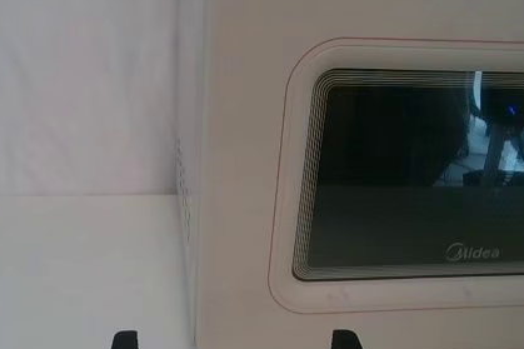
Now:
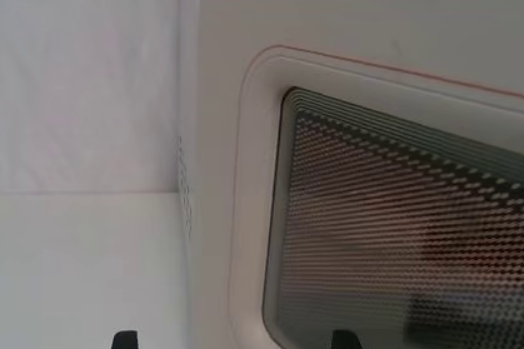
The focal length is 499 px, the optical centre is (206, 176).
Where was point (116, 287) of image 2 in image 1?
[116, 287]
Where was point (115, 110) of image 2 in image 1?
[114, 112]
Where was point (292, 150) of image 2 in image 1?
moved
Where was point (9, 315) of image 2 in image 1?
[9, 316]
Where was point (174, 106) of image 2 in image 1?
[172, 108]
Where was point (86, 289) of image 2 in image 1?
[86, 290]
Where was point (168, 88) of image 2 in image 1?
[166, 89]
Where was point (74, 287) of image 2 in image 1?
[74, 287]
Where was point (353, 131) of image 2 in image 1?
moved
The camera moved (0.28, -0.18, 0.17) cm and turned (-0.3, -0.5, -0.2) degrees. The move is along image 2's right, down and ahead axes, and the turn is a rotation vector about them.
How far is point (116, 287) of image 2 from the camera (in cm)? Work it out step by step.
Same point in image 1: (116, 287)
Lens distortion: small
Corrected for the turn = (116, 287) rotated by (0.3, 0.5, 0.2) degrees = (120, 284)
Disparity in x = 120 - 116 = 4 px, too small to triangulate
Depth by eye ≈ 41.1 cm
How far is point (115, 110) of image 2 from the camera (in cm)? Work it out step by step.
Same point in image 1: (114, 112)
Lens distortion: small
Corrected for the turn = (114, 112) rotated by (0.3, 0.5, 0.2) degrees = (119, 109)
Disparity in x = 119 - 115 = 4 px, too small to triangulate
Depth by eye ≈ 54.9 cm
